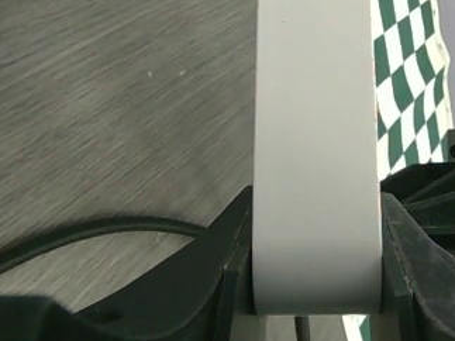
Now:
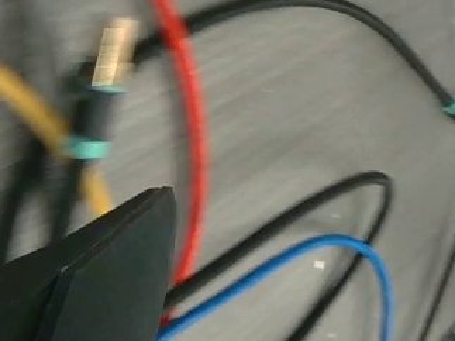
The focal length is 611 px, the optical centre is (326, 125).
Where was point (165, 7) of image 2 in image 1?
out of view
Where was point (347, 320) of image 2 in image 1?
out of view
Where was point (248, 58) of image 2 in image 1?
out of view
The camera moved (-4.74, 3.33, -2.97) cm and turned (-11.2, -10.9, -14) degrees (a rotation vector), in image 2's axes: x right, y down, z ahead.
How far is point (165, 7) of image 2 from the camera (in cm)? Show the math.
Same point in image 1: out of view, so can't triangulate
Depth by eye ≈ 20.6 cm
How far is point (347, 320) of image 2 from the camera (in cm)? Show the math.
Same point in image 1: out of view, so can't triangulate
Depth by eye ≈ 39.0 cm
